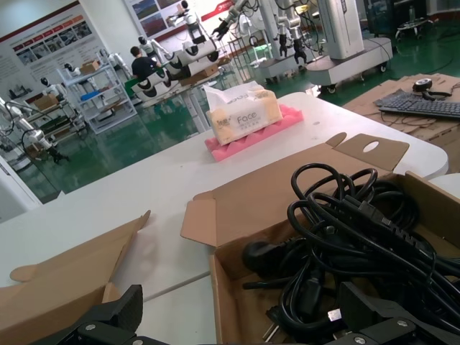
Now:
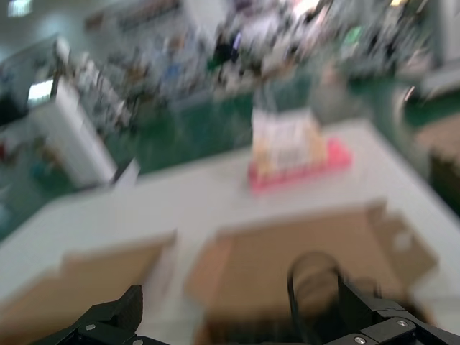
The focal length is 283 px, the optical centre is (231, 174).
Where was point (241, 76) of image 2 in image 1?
[168, 86]
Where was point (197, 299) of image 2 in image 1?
[201, 239]
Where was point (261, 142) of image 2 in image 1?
[218, 112]
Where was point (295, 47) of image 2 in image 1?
[215, 56]
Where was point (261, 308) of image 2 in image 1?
[270, 224]
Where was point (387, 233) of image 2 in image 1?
[356, 146]
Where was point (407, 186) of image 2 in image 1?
[355, 120]
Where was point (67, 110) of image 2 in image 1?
out of view
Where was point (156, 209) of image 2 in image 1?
[116, 204]
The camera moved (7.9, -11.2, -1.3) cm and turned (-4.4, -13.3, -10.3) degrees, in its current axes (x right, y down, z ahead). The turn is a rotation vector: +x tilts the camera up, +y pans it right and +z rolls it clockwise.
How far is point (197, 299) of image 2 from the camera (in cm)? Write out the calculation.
Match in image 1: (201, 239)
Lens distortion: small
Corrected for the turn = (201, 239) rotated by (4.4, 13.3, 10.3) degrees = (258, 216)
Parallax in y = 216 − 299 = -83 px
Pixels from centre = 216 − 174 = 42 px
Depth = (focal length × move down − pixels from centre × move ahead) ÷ parallax = (283 × (-11.2) − 42 × (-1.3)) ÷ (-83) = (-3169.6 − (-54.6)) ÷ (-83) = -3115 ÷ (-83) = 37.5 cm
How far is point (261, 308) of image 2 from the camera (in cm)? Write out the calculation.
Match in image 1: (270, 224)
Lens distortion: small
Corrected for the turn = (270, 224) rotated by (4.4, 13.3, 10.3) degrees = (331, 217)
Parallax in y = 217 − 308 = -91 px
Pixels from centre = 217 − 174 = 43 px
Depth = (focal length × move down − pixels from centre × move ahead) ÷ parallax = (283 × (-11.2) − 43 × (-1.3)) ÷ (-91) = (-3169.6 − (-55.9)) ÷ (-91) = -3113.7 ÷ (-91) = 34.2 cm
